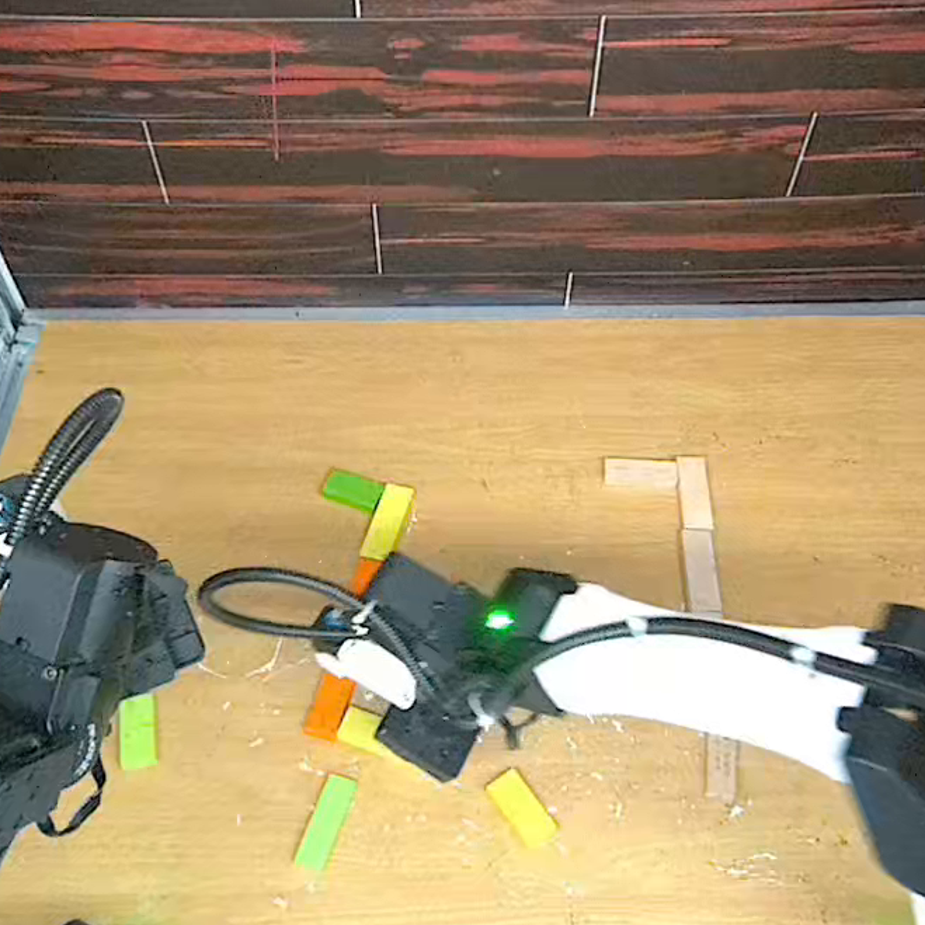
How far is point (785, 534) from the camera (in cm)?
102.9
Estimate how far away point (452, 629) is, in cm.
65.7
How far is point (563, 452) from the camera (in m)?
1.094
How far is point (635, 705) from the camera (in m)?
0.550
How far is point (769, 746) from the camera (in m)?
0.535
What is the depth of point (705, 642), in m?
0.540
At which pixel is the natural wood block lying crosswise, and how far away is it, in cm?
(619, 473), 106.3 cm
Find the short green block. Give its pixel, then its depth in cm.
(345, 487), 106.8 cm
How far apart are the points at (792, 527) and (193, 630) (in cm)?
63.9
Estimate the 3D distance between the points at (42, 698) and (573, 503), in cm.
64.7
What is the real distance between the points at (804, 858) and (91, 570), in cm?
65.1
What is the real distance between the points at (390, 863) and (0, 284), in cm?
79.0
